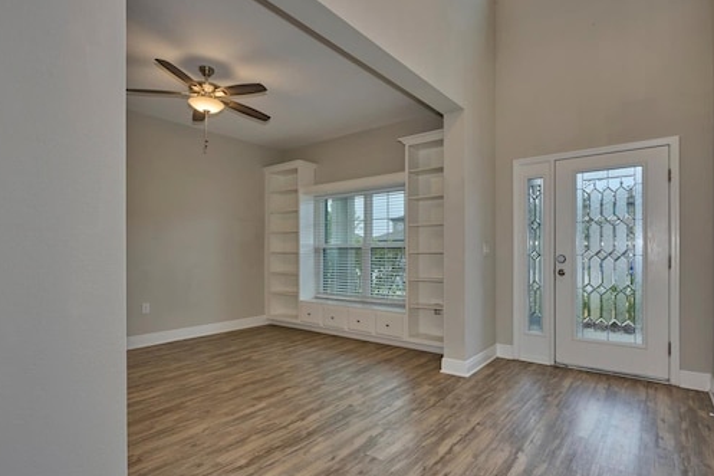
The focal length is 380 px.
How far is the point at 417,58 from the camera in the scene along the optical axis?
113 inches

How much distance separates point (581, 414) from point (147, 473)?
105 inches

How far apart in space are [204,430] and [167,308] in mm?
2888

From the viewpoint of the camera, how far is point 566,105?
3639mm

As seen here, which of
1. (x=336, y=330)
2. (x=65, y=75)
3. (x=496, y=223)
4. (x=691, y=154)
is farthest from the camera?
(x=336, y=330)

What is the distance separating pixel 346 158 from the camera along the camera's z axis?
5.45 metres

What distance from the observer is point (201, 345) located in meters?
4.65

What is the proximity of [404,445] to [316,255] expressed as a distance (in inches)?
151

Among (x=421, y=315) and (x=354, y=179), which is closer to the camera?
(x=421, y=315)

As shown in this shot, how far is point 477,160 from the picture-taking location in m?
3.68

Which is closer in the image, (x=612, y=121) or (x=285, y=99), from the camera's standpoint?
(x=612, y=121)

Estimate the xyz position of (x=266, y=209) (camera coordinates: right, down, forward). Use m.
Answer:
(-1.39, -0.43, 6.12)

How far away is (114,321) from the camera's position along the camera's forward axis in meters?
1.33

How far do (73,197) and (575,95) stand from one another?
3976 millimetres

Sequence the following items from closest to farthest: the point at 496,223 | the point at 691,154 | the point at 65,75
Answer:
the point at 65,75 < the point at 691,154 < the point at 496,223

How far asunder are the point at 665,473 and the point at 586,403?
89cm

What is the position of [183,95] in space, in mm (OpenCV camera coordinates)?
(-1391, -1139, 3253)

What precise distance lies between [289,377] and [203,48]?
9.42 ft

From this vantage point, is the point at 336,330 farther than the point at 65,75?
Yes

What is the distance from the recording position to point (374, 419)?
252 centimetres

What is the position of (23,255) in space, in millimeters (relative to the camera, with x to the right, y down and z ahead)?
(-956, 54, 1168)

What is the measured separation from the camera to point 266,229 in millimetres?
6101

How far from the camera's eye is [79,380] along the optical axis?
1.25m
